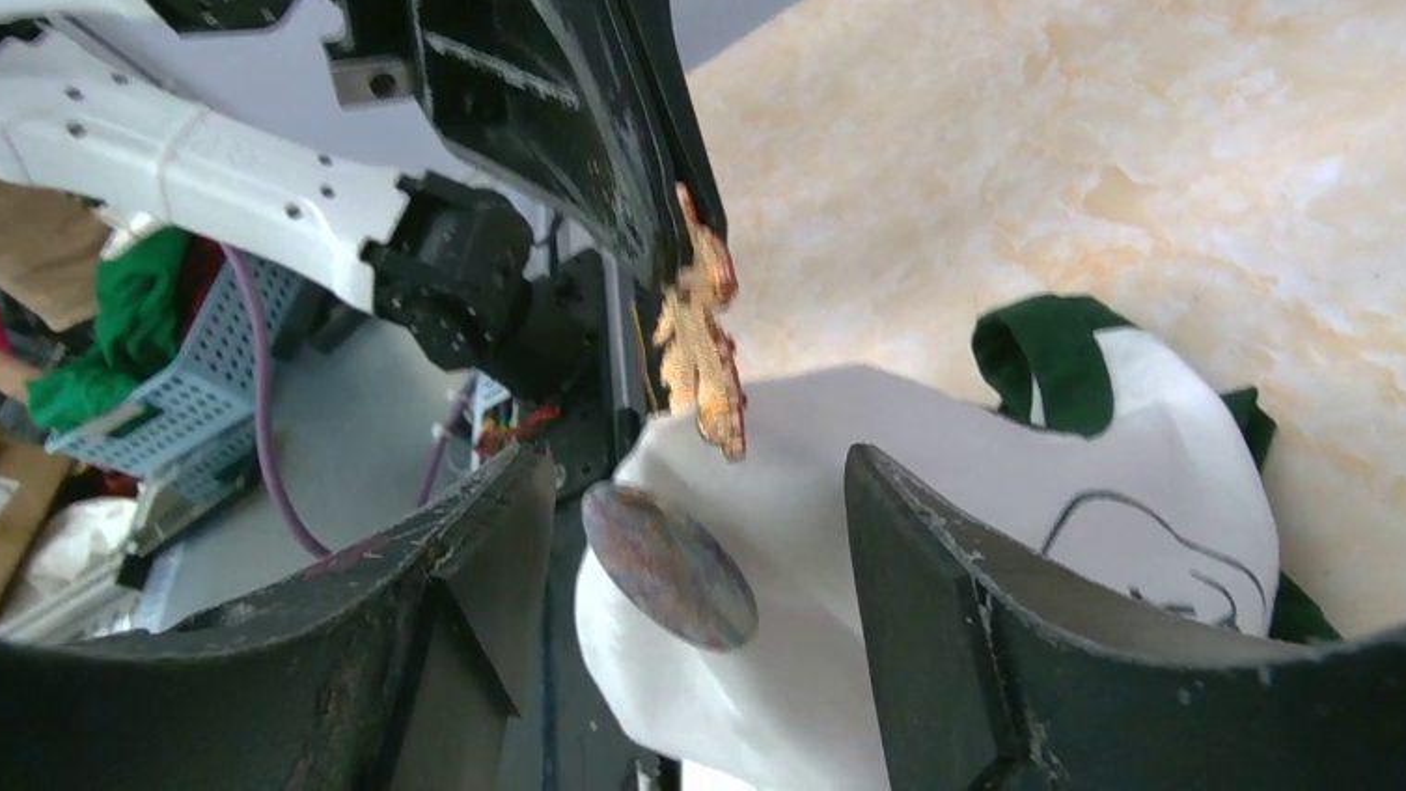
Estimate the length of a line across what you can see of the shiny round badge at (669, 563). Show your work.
Real size ~ 2.0 cm
Opposite edges: (632, 602), (705, 528)
Size in the image = sqrt((705 - 632)**2 + (602 - 528)**2) = 104 px
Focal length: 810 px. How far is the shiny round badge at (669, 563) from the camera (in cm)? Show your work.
Distance from the camera = focal length * real size / size in the image = 810 * 2.0 / 104 = 15.6 cm
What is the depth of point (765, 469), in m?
0.150
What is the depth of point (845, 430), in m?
0.168
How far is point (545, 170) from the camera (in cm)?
17.3
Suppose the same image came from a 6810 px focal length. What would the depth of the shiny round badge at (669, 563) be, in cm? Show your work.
Distance from the camera = focal length * real size / size in the image = 6810 * 2.0 / 104 = 131.0 cm
